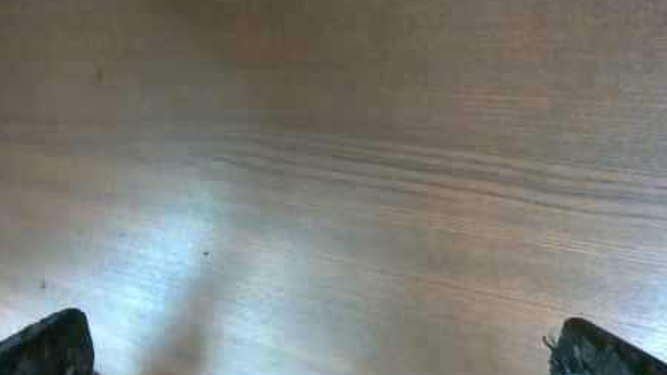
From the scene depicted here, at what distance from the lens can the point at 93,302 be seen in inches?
22.85

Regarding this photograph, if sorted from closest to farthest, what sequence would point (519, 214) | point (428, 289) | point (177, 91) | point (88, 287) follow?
point (519, 214) → point (428, 289) → point (177, 91) → point (88, 287)

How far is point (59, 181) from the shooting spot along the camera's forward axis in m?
0.540

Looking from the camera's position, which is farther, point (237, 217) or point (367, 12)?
point (237, 217)

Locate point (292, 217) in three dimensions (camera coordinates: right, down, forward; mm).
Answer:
(-34, 25, 407)

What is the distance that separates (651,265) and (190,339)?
42.4cm

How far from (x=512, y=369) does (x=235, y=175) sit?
0.868ft

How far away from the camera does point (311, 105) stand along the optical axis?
366mm

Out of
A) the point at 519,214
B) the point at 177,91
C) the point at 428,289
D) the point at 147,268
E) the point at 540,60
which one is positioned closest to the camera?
the point at 540,60

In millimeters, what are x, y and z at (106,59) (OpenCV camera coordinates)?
(-214, -122, 449)

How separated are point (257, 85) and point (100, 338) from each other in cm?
40.8

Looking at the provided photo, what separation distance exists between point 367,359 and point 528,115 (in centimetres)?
24.2

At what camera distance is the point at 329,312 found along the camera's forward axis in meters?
0.420

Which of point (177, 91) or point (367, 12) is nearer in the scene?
point (367, 12)

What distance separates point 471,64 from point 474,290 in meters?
0.160

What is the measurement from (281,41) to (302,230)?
0.505 feet

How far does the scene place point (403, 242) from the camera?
0.367m

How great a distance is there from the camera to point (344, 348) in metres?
0.426

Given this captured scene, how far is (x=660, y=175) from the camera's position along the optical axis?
27.8 cm

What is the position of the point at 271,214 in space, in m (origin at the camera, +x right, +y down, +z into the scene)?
(-0.053, 0.023, 0.416)

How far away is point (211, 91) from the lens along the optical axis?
15.91 inches

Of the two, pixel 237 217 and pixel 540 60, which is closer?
pixel 540 60

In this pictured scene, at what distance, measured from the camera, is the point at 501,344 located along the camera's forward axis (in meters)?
0.357
